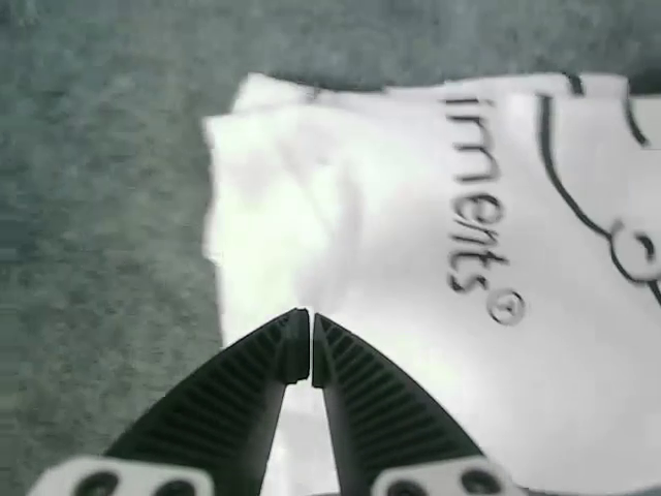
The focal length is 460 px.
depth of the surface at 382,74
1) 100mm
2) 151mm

2)

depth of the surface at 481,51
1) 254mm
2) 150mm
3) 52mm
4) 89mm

2)

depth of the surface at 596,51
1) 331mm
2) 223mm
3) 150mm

3)

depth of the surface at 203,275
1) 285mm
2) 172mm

2)

